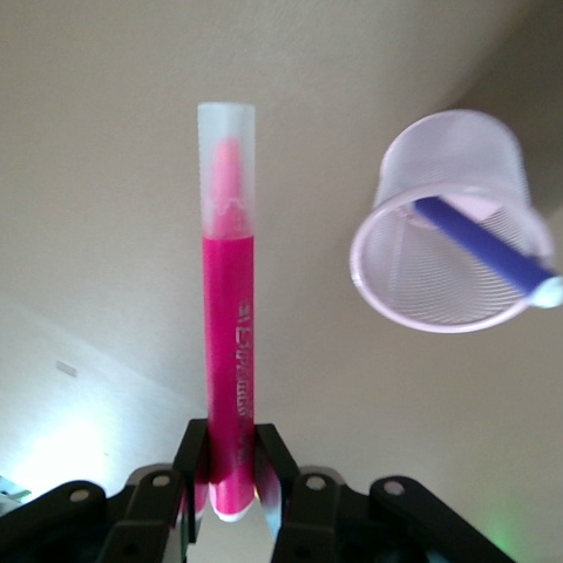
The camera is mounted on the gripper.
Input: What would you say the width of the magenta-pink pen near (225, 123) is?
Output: 14 millimetres.
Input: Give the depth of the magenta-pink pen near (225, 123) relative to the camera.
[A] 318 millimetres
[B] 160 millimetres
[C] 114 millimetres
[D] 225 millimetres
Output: [C]
